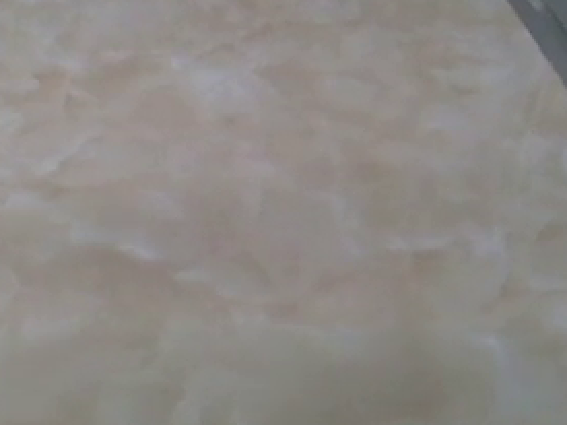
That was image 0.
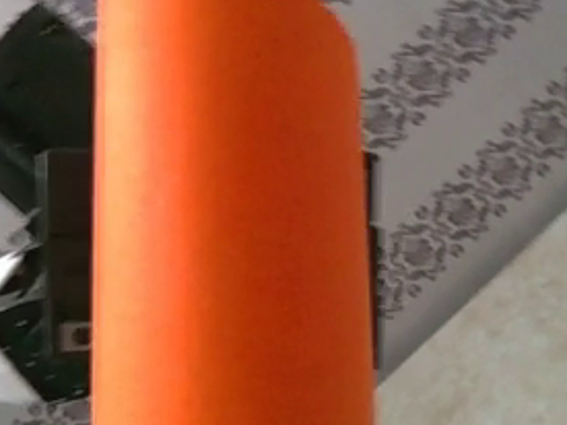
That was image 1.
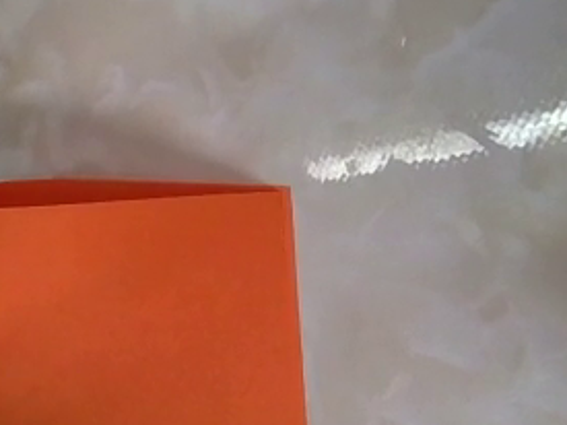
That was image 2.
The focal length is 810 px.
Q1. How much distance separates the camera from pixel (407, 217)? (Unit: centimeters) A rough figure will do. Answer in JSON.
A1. {"result_cm": 13}

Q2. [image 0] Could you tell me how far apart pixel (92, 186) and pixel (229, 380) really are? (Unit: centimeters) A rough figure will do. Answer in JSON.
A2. {"result_cm": 9}

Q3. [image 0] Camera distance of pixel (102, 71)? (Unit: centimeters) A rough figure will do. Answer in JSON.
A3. {"result_cm": 33}

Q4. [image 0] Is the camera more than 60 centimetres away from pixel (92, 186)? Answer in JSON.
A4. {"result": false}

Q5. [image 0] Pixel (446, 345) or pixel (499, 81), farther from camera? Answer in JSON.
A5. {"result": "pixel (499, 81)"}

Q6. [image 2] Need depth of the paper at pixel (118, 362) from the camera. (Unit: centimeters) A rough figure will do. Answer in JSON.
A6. {"result_cm": 14}

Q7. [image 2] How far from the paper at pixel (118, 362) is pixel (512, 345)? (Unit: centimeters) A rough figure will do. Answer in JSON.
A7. {"result_cm": 7}

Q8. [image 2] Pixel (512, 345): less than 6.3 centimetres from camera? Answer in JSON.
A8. {"result": false}

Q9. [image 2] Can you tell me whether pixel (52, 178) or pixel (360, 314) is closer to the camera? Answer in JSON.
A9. {"result": "pixel (360, 314)"}

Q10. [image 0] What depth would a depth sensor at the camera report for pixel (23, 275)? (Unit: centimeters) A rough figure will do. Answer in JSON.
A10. {"result_cm": 26}

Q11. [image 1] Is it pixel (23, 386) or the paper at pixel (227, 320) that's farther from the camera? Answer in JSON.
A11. {"result": "pixel (23, 386)"}

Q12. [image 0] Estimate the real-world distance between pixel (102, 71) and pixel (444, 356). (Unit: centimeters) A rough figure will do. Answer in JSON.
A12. {"result_cm": 18}

